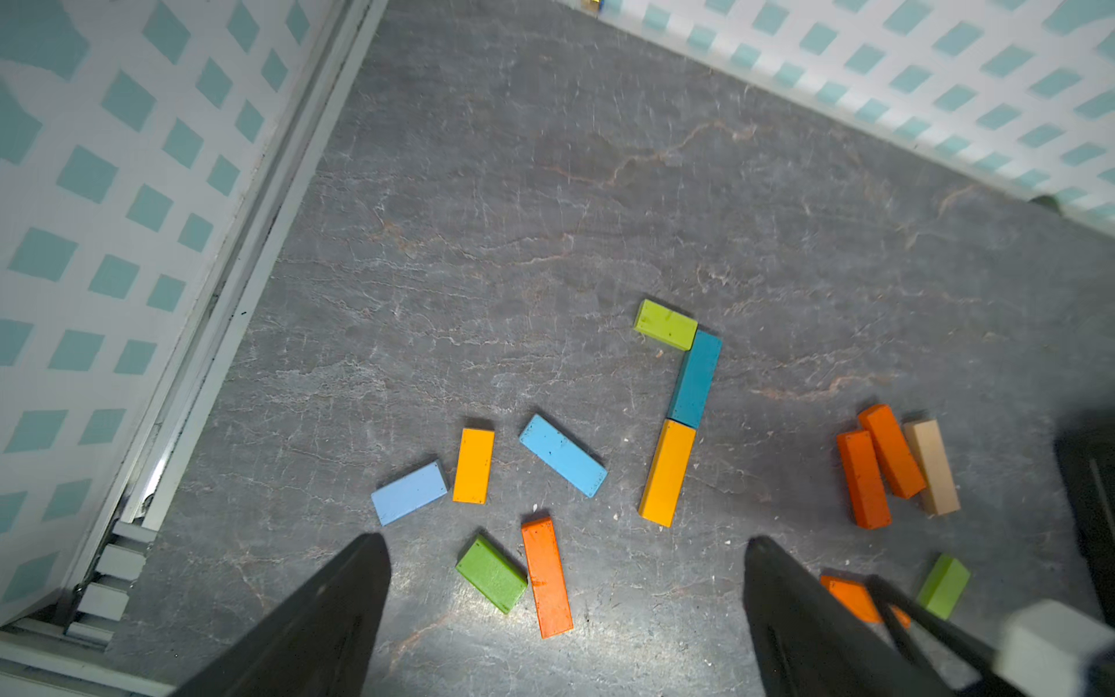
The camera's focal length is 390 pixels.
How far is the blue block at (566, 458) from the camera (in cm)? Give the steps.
Actual span ≈ 8.6 cm
Edge pixels: (526, 426), (599, 485)
Span in the image = √((599 - 526)² + (485 - 426)²) = 94 px
Depth = focal length · actual span / span in the image = 390 · 8.6 / 94 = 35.7 cm
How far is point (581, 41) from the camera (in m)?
0.444
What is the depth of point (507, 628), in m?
0.351
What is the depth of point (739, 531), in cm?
39.1
